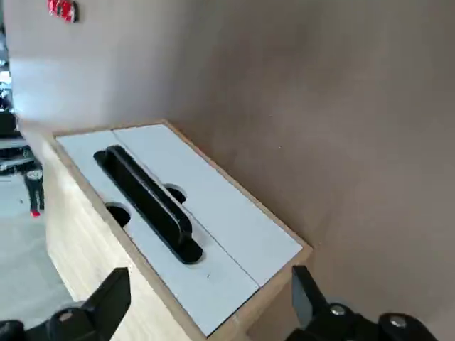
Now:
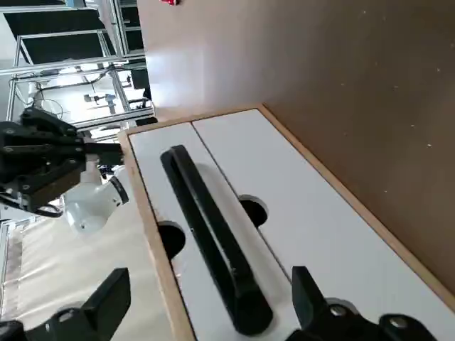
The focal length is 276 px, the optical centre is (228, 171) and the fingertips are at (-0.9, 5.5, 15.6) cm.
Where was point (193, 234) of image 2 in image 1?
[136, 208]
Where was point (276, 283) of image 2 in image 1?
[200, 234]
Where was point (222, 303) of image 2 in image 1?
[169, 249]
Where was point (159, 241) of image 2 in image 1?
[110, 215]
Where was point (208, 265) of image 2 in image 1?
[153, 227]
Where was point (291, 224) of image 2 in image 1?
[203, 201]
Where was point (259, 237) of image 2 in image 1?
[184, 209]
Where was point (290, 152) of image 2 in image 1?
[194, 156]
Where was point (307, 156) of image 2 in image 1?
[206, 159]
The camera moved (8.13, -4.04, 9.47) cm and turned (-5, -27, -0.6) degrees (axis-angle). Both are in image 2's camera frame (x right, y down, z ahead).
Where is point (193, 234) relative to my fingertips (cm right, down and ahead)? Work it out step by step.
In image 1: (136, 208)
Lens distortion: small
With the camera's turn undone = (136, 208) rotated by (5, 27, 0.6) degrees = (270, 182)
Shift in x = 270 - 193 = 77 px
Pixels from centre = 270 - 228 = 42 px
Depth = (focal length * move right - pixels from centre * move ahead) / shift = (276 * 8.13 - 42 * 9.47) / 77 = (2243.88 - 397.74) / 77 = 1846.14 / 77 = 24.0 cm
Right of the camera = (x - centre x) * depth / focal length = (193 - 228) * 24.0 / 276 = -3.0 cm
Down from the camera = (y - centre y) * depth / focal length = (234 - 171) * 24.0 / 276 = 5.5 cm
From the fingertips = (right, down, depth) - fingertips = (-3.0, 5.5, 24.0) - (-0.9, 5.5, 15.6) = (-2.1, 0.0, 8.4) cm
If I closed now, would that point be between the fingertips? no
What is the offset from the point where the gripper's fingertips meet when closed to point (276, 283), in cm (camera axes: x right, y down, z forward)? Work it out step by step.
In image 1: (200, 234)
Lens distortion: small
With the camera's turn undone = (200, 234) rotated by (5, 27, 0.6) degrees = (334, 212)
Shift in y = 212 - 283 = -71 px
Pixels from centre = 212 - 171 = 41 px
Depth = (focal length * move down - pixels from centre * move ahead) / shift = (276 * (-4.04) - 41 * 9.47) / (-71) = (-1115.04 - 388.27) / (-71) = -1503.31 / (-71) = 21.2 cm
Right of the camera = (x - centre x) * depth / focal length = (276 - 228) * 21.2 / 276 = 3.7 cm
Down from the camera = (y - centre y) * depth / focal length = (283 - 171) * 21.2 / 276 = 8.6 cm
From the fingertips = (right, down, depth) - fingertips = (3.7, 8.6, 21.2) - (-0.9, 5.5, 15.6) = (4.6, 3.1, 5.6) cm
If I closed now, would that point be between the fingertips? no
